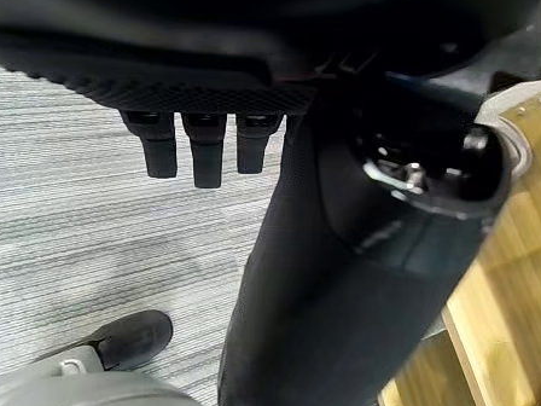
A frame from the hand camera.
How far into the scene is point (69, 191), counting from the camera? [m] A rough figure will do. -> About 0.54 m.
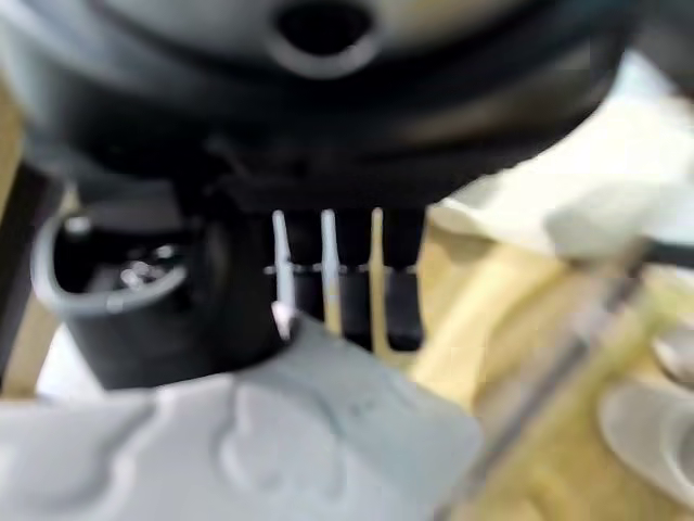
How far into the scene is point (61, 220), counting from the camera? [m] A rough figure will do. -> About 0.06 m.
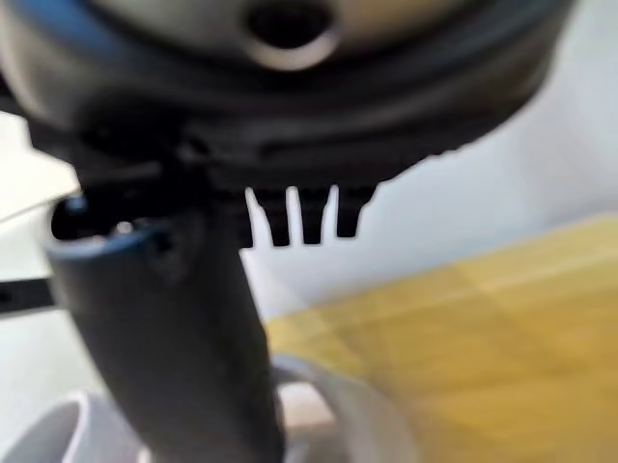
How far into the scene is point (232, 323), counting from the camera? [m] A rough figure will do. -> About 0.08 m.
